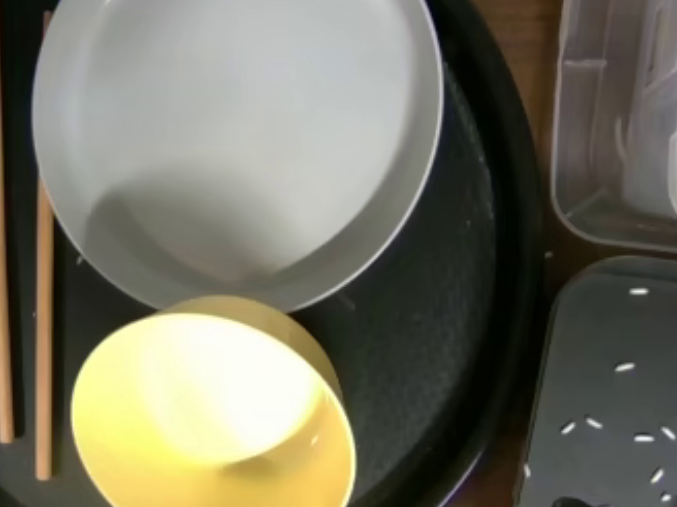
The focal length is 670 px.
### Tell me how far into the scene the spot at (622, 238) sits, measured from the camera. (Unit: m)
Looks like 0.292 metres.

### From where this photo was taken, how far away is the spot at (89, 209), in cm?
Around 31.5 centimetres.

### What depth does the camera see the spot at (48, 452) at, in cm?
Roughly 32.8 centimetres.

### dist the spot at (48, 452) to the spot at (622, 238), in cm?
28.7 centimetres or so.

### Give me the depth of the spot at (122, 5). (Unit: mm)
I'd say 308 millimetres.

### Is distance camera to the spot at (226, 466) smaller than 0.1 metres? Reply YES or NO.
NO.

